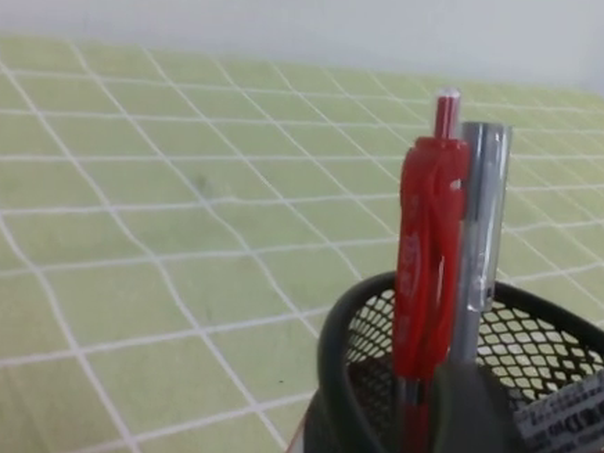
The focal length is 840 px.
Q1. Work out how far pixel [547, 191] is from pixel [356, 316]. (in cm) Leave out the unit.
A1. 41.9

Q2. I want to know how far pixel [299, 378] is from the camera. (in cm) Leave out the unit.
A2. 30.7

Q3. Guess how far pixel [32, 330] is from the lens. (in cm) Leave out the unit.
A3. 28.1

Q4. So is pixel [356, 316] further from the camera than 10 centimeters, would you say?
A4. Yes

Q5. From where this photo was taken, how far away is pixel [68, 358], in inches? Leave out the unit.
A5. 10.9

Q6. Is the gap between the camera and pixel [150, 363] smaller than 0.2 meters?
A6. No

